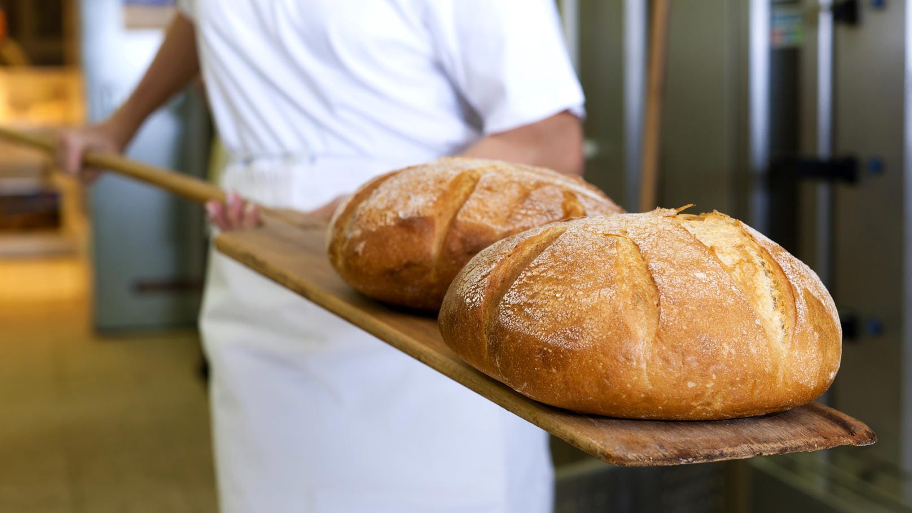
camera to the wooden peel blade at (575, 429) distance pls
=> 28.5 in
